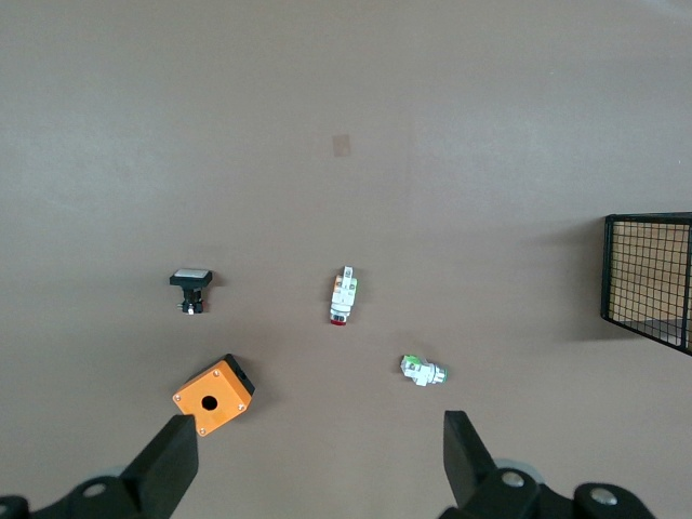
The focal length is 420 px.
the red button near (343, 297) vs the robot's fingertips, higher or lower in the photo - higher
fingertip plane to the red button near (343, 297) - 42 centimetres
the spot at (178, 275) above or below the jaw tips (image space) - above
